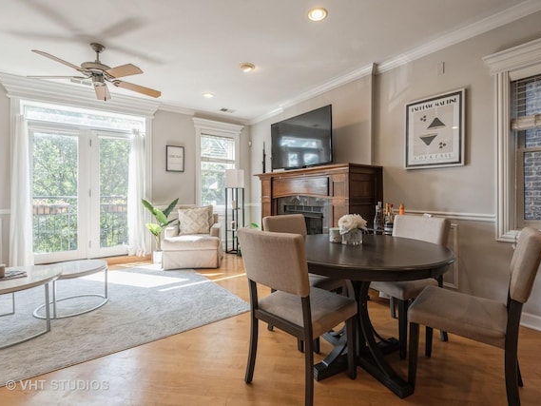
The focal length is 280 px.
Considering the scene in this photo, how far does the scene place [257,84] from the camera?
13.0 feet

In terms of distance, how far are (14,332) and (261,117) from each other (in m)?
4.66

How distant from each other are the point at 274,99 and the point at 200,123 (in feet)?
5.27

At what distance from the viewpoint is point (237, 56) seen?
10.4ft

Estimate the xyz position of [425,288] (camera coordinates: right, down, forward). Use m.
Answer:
(0.98, 0.54, 1.75)

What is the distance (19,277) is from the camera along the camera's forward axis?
2331 mm

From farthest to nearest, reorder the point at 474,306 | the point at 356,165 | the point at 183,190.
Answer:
the point at 183,190 > the point at 356,165 > the point at 474,306

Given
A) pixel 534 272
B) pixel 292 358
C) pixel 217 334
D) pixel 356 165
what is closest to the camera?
pixel 534 272

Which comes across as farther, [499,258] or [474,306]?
[499,258]

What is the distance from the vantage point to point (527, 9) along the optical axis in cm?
218

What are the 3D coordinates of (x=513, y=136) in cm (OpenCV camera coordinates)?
(207, -57, 235)

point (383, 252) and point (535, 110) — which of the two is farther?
point (535, 110)

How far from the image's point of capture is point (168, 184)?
200 inches

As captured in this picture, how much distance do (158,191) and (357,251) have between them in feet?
13.6

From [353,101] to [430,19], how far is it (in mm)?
1216

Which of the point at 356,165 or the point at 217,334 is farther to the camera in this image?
the point at 356,165

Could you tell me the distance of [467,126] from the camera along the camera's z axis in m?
2.58

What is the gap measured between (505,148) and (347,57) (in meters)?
1.82

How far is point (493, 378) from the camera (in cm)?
162

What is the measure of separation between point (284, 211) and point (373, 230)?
1599mm

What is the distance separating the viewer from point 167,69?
3543 mm

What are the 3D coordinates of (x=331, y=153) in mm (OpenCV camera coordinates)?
(770, -623, 3532)

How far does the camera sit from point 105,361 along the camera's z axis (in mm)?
1889
